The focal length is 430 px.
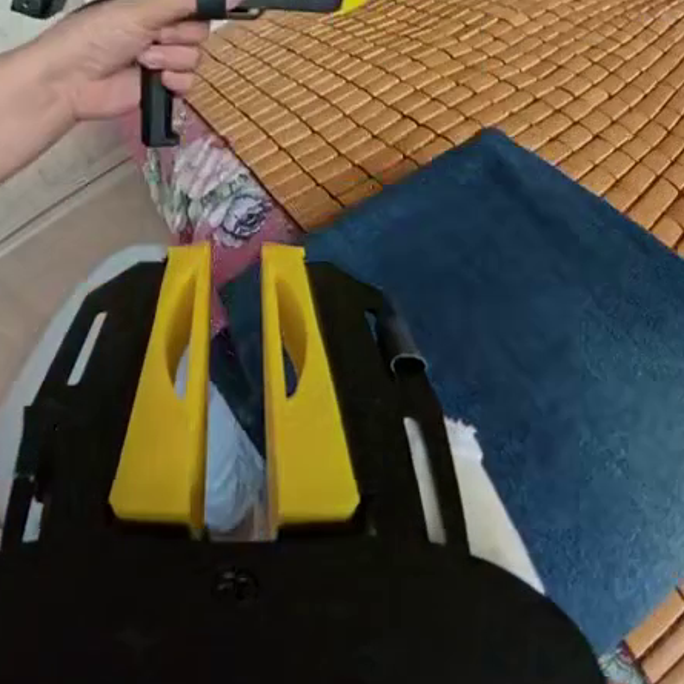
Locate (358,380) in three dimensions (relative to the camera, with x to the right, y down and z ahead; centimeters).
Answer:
(0.3, 0.7, 8.4)

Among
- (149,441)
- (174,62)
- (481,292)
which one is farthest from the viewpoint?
(481,292)

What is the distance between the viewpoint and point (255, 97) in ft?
1.583

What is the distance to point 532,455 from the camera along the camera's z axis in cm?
24.7

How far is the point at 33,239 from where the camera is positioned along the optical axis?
1.412 metres

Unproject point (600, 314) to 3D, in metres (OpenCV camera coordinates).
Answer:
(0.176, -0.011, 0.272)

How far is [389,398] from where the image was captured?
82 millimetres

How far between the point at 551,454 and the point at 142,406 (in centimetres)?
24.3

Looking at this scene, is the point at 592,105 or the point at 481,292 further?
the point at 592,105

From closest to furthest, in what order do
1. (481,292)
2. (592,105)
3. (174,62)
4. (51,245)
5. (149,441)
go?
(149,441) < (174,62) < (481,292) < (592,105) < (51,245)

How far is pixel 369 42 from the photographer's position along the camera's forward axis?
1.646 feet

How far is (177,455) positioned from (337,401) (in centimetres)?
3.0

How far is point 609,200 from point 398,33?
38.6 centimetres

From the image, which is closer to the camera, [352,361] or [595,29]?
[352,361]

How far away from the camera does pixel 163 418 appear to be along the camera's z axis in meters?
0.071

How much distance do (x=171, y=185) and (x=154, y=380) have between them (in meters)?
0.429

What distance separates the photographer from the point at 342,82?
0.464 meters

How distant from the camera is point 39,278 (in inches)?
51.29

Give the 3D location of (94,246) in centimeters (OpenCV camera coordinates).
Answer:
(-87.3, -31.7, 132.7)

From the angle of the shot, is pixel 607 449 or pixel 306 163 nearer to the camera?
pixel 607 449

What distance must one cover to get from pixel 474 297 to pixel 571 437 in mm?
110

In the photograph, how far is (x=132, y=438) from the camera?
0.219ft

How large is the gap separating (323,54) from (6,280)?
1.531m
